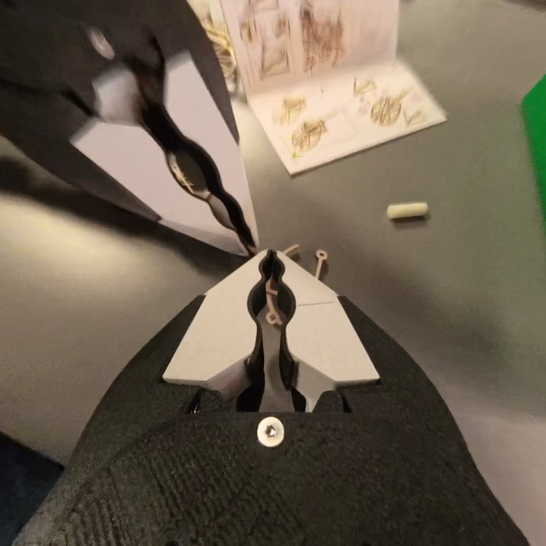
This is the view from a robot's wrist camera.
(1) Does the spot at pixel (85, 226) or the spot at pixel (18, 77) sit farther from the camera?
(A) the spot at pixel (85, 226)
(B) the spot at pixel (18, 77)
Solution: A
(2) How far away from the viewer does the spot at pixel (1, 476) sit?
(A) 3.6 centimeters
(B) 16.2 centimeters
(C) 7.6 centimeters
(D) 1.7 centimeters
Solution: B
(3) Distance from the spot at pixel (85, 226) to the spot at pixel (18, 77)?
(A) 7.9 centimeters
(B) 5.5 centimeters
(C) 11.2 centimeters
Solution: C
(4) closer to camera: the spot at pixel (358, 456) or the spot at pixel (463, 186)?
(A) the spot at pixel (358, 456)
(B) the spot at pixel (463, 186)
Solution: A
